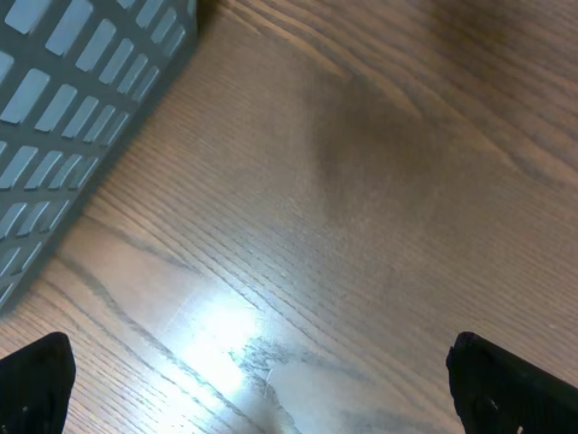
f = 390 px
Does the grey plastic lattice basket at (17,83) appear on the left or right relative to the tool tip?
The answer is left.

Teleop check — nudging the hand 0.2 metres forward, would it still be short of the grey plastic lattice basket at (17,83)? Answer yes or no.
no

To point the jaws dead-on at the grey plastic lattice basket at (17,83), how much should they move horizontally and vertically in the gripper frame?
You'd move 0.099 metres left and 0.051 metres up.

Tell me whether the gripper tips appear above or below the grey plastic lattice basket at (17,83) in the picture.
In the picture, the gripper tips are below the grey plastic lattice basket at (17,83).

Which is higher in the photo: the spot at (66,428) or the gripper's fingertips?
In the photo, the gripper's fingertips appear higher than the spot at (66,428).

